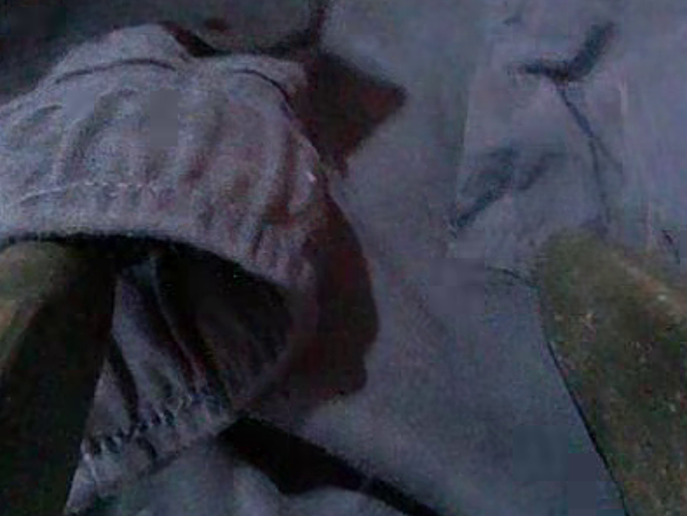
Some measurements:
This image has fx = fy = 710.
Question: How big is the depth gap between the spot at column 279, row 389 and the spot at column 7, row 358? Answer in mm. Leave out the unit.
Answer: 45

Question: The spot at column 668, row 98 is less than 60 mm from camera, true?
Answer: No.

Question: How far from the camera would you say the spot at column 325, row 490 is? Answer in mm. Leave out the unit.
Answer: 107

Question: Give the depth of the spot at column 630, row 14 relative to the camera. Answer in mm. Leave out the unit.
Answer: 146

